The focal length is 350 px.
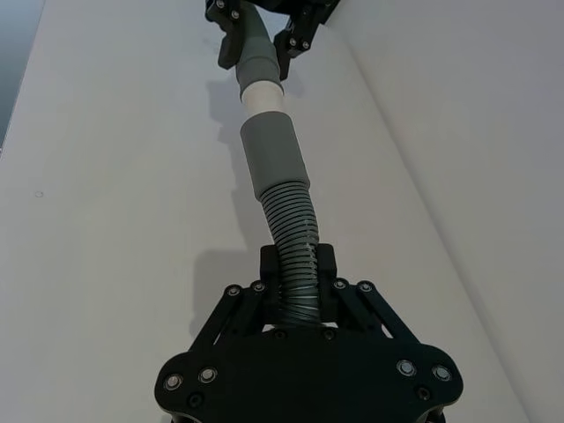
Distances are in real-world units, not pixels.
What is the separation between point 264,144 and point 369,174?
24.8 cm

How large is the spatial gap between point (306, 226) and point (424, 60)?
1.423ft

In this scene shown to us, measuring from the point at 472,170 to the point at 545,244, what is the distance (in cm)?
11.6

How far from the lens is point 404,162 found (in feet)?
1.494

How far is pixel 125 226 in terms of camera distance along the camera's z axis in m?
0.249

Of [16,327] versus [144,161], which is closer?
[16,327]

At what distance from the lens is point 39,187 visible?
0.237 m

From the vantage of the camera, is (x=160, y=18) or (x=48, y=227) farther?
(x=160, y=18)

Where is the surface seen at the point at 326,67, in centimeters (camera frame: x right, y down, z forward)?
(6.5, -21.8, 52.2)

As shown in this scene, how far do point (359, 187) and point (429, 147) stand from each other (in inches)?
6.34

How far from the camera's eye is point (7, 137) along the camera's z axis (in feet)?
0.826

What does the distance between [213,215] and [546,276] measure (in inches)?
12.88

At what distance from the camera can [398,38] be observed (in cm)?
53.5

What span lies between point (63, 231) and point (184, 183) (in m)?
0.097

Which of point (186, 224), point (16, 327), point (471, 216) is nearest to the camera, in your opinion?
point (16, 327)

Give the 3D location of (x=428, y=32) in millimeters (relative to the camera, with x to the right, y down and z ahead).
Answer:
(204, -252, 483)

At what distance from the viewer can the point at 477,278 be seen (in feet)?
1.272

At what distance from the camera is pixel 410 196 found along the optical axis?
41.6cm

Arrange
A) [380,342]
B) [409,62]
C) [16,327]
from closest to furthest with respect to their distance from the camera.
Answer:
[380,342], [16,327], [409,62]

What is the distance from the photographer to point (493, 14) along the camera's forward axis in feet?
1.311

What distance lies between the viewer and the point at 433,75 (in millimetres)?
474

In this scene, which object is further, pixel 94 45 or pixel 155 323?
pixel 94 45

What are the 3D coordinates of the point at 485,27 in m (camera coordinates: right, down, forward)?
(0.239, -0.218, 0.407)
